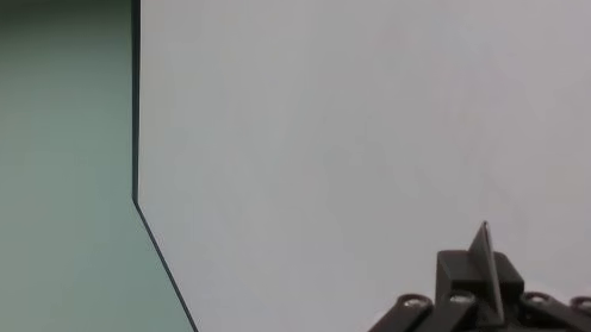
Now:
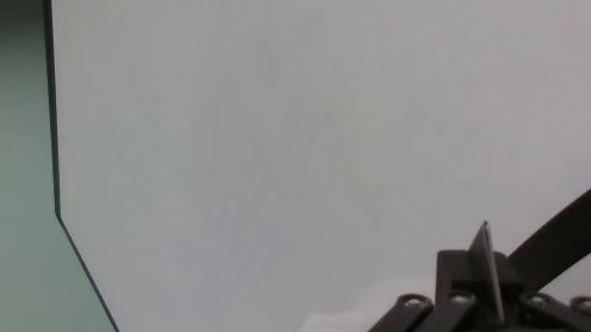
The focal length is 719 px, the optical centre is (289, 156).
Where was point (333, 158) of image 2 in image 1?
[449, 159]
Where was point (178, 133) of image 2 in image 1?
[260, 123]
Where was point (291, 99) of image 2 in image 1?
[398, 87]
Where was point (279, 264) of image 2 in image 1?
[374, 274]
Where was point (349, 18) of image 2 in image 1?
out of view
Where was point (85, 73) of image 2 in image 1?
[161, 56]
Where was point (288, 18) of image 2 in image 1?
out of view
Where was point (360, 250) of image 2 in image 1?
hidden
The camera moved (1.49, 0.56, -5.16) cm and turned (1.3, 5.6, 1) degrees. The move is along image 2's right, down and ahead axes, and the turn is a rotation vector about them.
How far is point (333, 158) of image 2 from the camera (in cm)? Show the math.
In image 1: (449, 159)
Lens distortion: small
Corrected for the turn = (449, 159) rotated by (-1.3, -5.6, -1) degrees = (377, 173)
Parallax in x = 377 − 333 = 44 px
Pixels from centre = 377 − 289 = 88 px
Depth = (focal length × move right − pixels from centre × move ahead) / parallax = (719 × 1.49 − 88 × (-5.16)) / 44 = (1071.31 − (-454.08)) / 44 = 1525.39 / 44 = 34.7 cm
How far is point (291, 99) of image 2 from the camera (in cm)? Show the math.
In image 1: (398, 87)
Lens distortion: small
Corrected for the turn = (398, 87) rotated by (-1.3, -5.6, -1) degrees = (326, 103)
Parallax in x = 326 − 291 = 35 px
Pixels from centre = 326 − 289 = 37 px
Depth = (focal length × move right − pixels from centre × move ahead) / parallax = (719 × 1.49 − 37 × (-5.16)) / 35 = (1071.31 − (-190.92)) / 35 = 1262.23 / 35 = 36.1 cm
